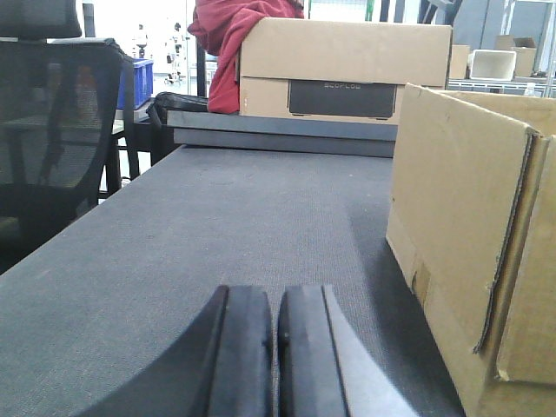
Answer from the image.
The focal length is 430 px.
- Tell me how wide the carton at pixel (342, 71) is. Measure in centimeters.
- 21.0 cm.
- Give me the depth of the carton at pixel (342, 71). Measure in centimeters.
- 94.9 cm.
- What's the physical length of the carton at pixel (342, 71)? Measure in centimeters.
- 45.6 cm.
